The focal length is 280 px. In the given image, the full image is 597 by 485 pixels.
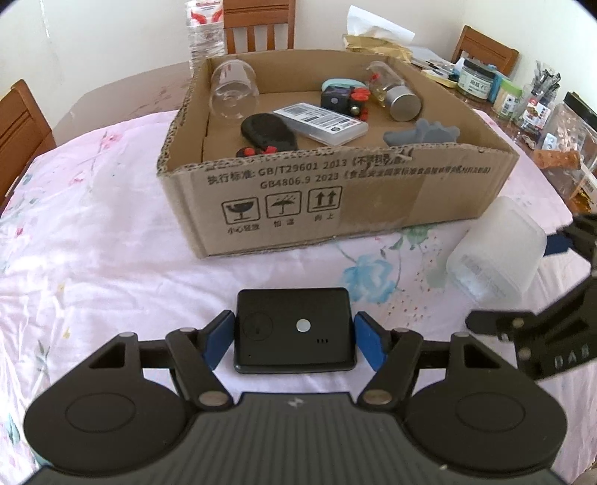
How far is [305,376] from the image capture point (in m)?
0.140

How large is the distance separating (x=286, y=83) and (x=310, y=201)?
0.808 ft

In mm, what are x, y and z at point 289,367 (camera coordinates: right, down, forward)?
(-3, 61, 135)

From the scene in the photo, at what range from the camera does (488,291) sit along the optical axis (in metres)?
0.152

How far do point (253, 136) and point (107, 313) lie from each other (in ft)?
0.588

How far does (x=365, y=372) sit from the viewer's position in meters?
0.142

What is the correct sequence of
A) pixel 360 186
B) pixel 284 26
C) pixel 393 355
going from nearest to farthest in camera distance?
pixel 393 355, pixel 360 186, pixel 284 26

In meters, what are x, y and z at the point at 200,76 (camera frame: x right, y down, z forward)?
(-0.095, -0.175, 0.229)

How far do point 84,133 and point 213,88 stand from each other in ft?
0.854

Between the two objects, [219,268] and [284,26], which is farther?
[284,26]

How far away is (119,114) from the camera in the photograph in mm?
336

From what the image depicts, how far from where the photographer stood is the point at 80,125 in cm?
33.2

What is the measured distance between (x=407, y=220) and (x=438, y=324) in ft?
0.257

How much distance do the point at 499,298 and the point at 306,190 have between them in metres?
0.145

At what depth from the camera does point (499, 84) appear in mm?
369

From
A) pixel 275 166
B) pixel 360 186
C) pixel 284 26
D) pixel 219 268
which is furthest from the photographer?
pixel 284 26

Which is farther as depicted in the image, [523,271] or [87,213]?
[87,213]

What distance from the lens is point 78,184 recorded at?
23.1 centimetres

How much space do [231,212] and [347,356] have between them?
0.101 m

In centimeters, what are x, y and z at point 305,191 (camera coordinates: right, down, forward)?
(0.6, -3.2, 15.0)

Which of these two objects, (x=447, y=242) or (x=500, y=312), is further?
(x=447, y=242)

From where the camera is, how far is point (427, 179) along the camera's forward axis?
159mm

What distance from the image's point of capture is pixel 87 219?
7.90 inches
